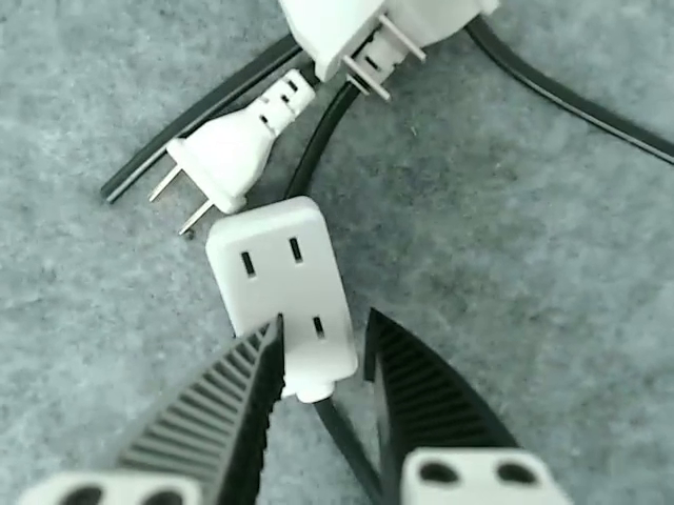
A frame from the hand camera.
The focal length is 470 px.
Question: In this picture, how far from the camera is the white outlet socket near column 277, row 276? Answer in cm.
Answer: 11.5 cm

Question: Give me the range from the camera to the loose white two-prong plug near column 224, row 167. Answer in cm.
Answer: 11.9 cm

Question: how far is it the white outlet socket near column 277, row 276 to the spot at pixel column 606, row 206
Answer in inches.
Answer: 3.7 in

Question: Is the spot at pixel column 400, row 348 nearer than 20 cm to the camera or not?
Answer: Yep

